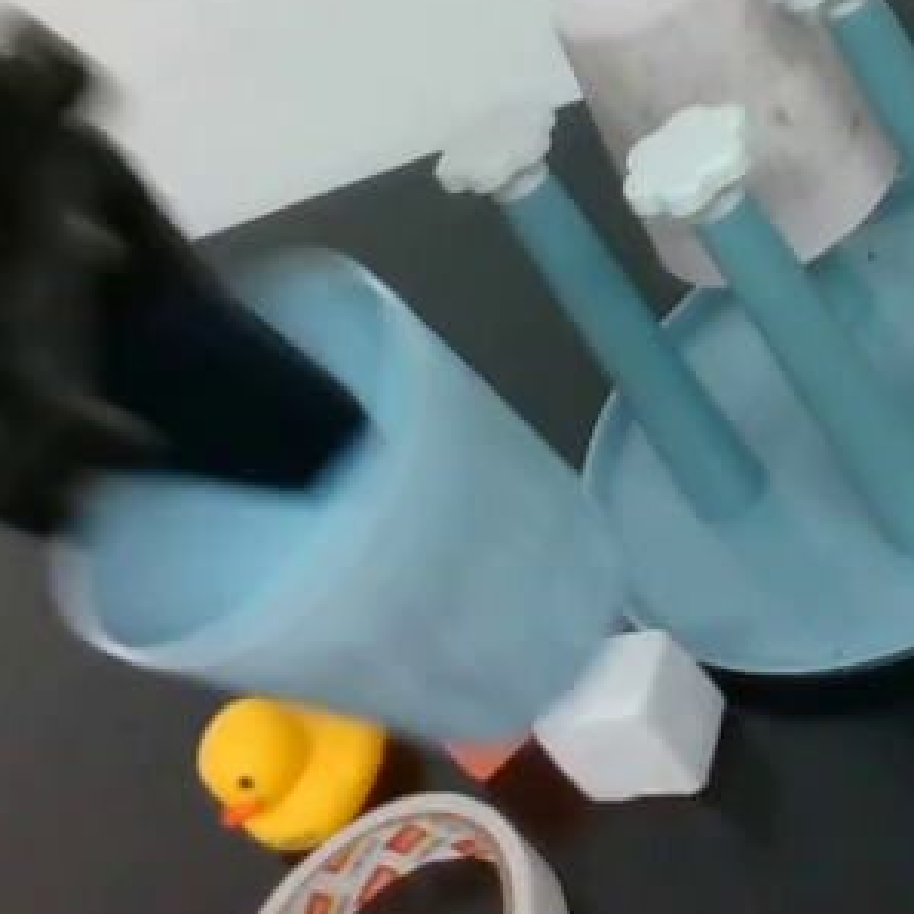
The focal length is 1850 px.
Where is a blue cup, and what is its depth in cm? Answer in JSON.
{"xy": [430, 593], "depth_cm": 33.6}
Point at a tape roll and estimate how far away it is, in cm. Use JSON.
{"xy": [409, 835], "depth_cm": 42.8}
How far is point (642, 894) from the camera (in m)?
0.40
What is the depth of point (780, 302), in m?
0.39
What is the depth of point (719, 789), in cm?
40.8
